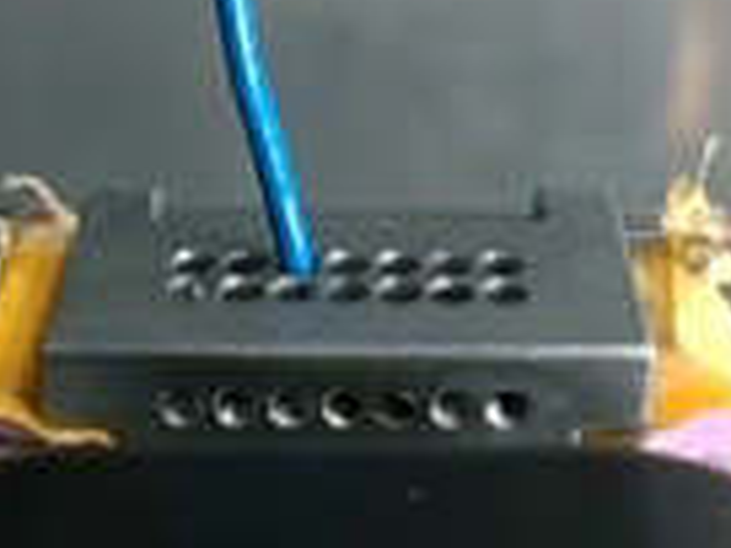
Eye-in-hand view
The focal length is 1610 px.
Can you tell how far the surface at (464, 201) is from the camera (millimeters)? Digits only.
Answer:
268
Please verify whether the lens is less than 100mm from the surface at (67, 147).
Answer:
no
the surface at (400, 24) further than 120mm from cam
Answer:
yes
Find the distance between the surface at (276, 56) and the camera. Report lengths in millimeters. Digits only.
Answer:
267
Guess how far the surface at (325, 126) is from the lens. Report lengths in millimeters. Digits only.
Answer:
269
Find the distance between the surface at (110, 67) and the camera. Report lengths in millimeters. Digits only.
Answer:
273
